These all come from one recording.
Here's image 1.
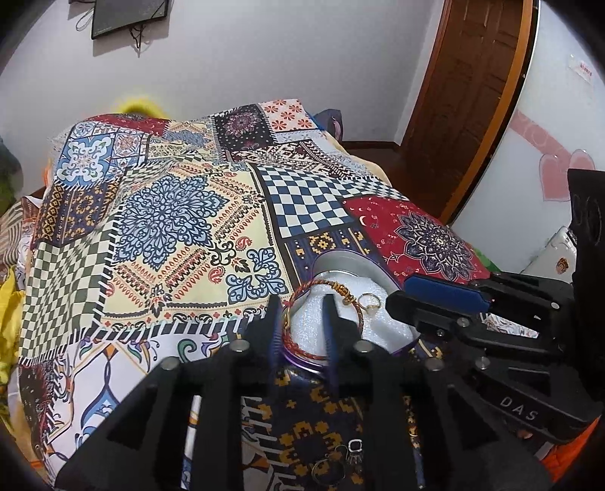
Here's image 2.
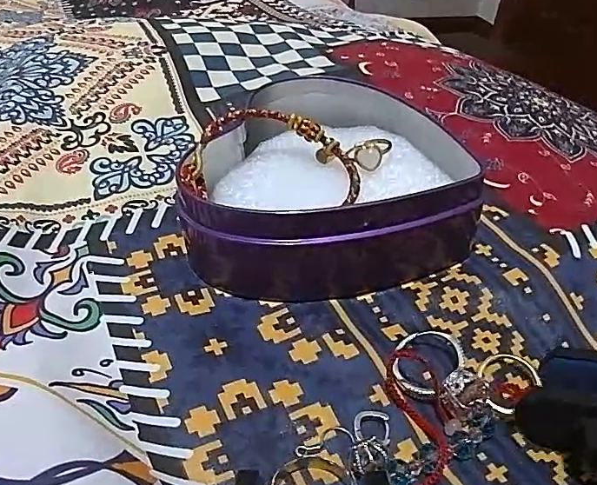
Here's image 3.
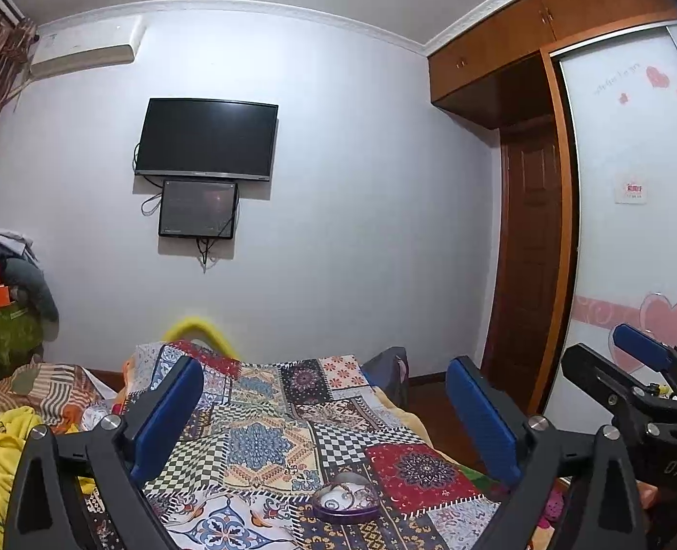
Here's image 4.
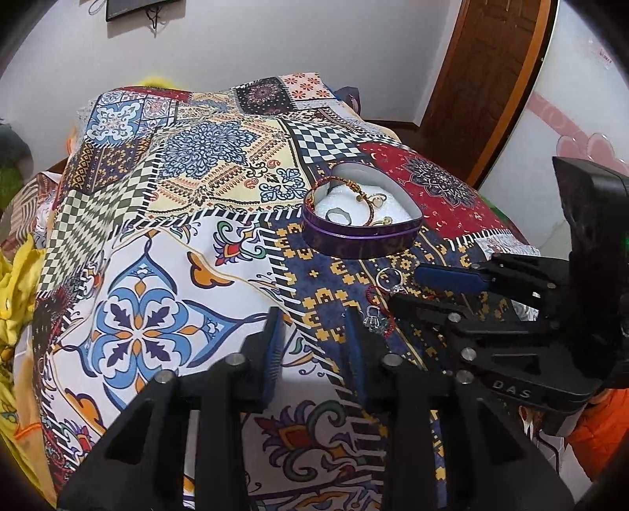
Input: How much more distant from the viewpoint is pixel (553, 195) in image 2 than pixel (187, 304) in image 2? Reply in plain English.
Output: Approximately 1.8 in.
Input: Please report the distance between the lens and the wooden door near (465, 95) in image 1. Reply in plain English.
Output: I'd say 44.4 in.
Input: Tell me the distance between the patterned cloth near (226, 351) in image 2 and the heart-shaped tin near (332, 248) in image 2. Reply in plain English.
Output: The distance is about 1.7 in.
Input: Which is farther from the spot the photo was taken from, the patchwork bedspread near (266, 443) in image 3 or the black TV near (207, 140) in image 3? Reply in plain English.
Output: The black TV, it's more distant.
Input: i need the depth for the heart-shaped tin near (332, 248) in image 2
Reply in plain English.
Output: Depth: 6.2 in.
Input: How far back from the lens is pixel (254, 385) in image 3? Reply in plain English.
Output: Depth: 33.4 in.
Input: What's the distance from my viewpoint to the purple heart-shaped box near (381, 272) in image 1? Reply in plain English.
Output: Looks like 7.0 in.
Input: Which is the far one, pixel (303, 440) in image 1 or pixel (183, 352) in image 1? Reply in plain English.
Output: Pixel (183, 352) in image 1 is the more distant one.
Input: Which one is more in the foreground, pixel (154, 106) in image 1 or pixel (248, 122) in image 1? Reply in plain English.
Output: The closer one is pixel (248, 122) in image 1.
